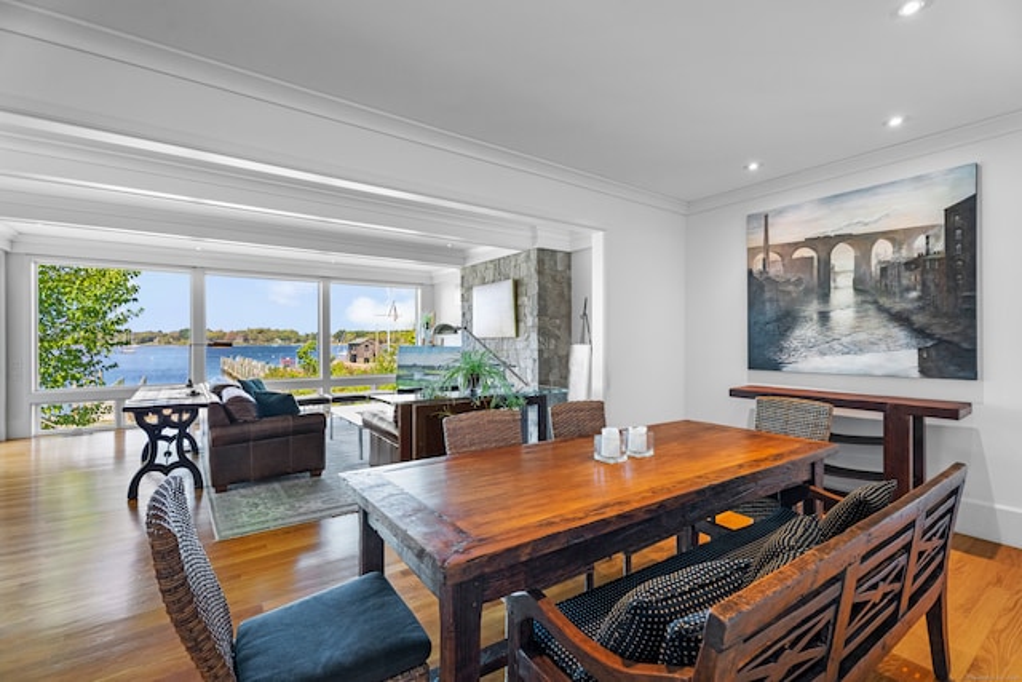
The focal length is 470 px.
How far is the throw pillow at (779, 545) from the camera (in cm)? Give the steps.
Opposite edges: (746, 577), (822, 528)
Actual size ≈ 23.7 cm
Size in pixels = √((822 − 746)² + (577 − 528)²) = 90 px
Depth = focal length × actual size / size in pixels = 470 × 23.7 / 90 = 123.8 cm
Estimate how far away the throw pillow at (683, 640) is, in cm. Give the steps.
Opposite edges: (708, 608), (664, 663)
Actual size ≈ 15.0 cm
Size in pixels = √((708 − 664)² + (663 − 608)²) = 70 px
Depth = focal length × actual size / size in pixels = 470 × 15.0 / 70 = 100.7 cm
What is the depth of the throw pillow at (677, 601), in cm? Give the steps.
Opposite edges: (594, 638), (751, 563)
Actual size ≈ 39.6 cm
Size in pixels = √((751 − 594)² + (638 − 563)²) = 174 px
Depth = focal length × actual size / size in pixels = 470 × 39.6 / 174 = 107.0 cm
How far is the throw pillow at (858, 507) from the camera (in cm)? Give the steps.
Opposite edges: (819, 528), (896, 483)
Actual size ≈ 27.2 cm
Size in pixels = √((896 − 819)² + (528 − 483)²) = 89 px
Depth = focal length × actual size / size in pixels = 470 × 27.2 / 89 = 143.6 cm
